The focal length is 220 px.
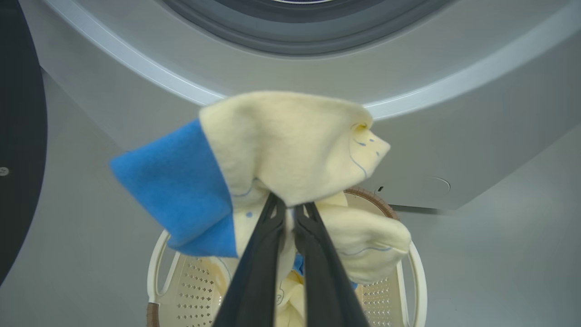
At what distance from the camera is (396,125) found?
0.25 metres

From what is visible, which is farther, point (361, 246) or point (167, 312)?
point (167, 312)

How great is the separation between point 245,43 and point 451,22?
17.6 cm

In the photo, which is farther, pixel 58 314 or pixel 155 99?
pixel 58 314

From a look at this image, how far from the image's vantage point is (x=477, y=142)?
250mm

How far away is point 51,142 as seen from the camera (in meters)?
0.56

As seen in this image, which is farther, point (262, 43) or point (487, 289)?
point (487, 289)

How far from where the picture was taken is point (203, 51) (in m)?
0.23

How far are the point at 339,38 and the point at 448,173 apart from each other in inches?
9.76

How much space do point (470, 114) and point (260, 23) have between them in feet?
0.72

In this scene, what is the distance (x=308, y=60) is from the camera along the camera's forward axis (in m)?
0.22

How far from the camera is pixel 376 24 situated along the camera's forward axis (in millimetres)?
181

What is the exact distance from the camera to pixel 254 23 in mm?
197

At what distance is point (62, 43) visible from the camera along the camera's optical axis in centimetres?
22.1

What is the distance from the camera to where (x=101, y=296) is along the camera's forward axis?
1.189ft

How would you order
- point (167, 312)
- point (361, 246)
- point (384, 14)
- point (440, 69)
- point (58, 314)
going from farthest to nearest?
1. point (58, 314)
2. point (167, 312)
3. point (440, 69)
4. point (384, 14)
5. point (361, 246)

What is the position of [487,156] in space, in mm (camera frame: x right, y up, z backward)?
(245, 2, -268)

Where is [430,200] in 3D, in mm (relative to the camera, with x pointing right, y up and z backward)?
(250, -75, -388)

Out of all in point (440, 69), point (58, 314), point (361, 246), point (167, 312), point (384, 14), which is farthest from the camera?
point (58, 314)

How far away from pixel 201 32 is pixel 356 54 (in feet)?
0.48

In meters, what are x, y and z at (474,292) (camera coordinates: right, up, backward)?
(0.303, -0.219, -0.351)

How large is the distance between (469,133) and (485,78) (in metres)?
0.07

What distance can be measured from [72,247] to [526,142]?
0.72 m
